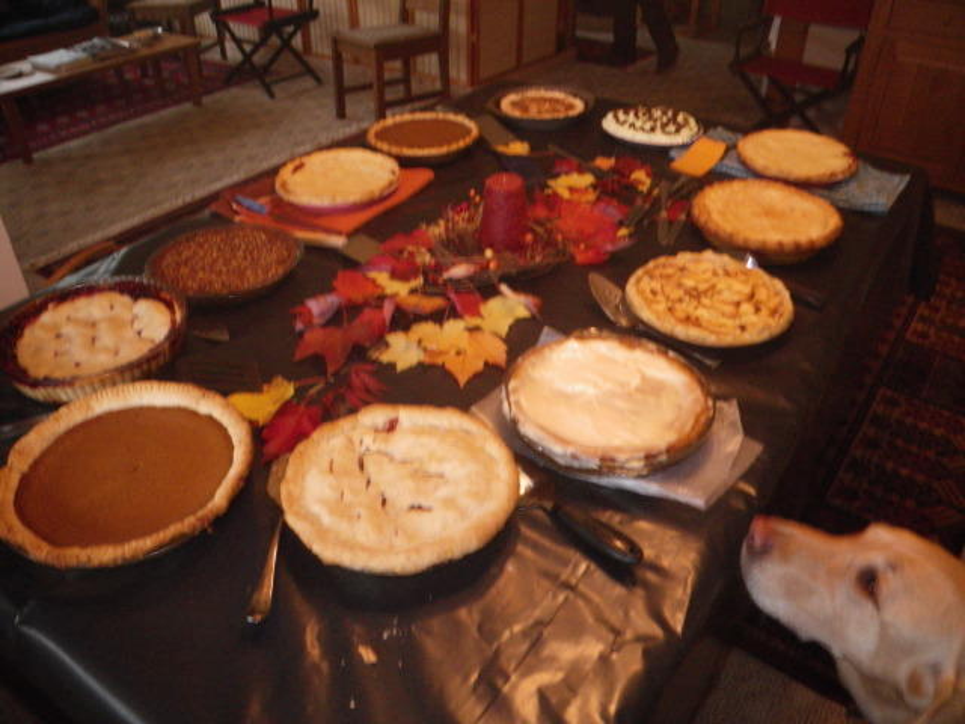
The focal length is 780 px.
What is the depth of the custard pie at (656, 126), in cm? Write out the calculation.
Edge pixels: (600, 125), (701, 128)
True size ≈ 24.1 cm
Apparent size = √((701 - 600)² + (128 - 125)²) = 101 px
Depth = focal length × true size / apparent size = 780 × 24.1 / 101 = 186.1 cm
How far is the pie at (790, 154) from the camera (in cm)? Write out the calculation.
Edge pixels: (735, 149), (858, 164)
True size ≈ 26.9 cm
Apparent size = √((858 - 735)² + (164 - 149)²) = 124 px
Depth = focal length × true size / apparent size = 780 × 26.9 / 124 = 169.2 cm
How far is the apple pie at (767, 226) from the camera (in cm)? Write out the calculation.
Edge pixels: (693, 198), (835, 241)
True size ≈ 27.2 cm
Apparent size = √((835 - 693)² + (241 - 198)²) = 148 px
Depth = focal length × true size / apparent size = 780 × 27.2 / 148 = 143.4 cm
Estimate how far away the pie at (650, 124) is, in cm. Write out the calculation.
Edge pixels: (600, 125), (701, 128)
True size ≈ 24.1 cm
Apparent size = √((701 - 600)² + (128 - 125)²) = 101 px
Depth = focal length × true size / apparent size = 780 × 24.1 / 101 = 186.1 cm
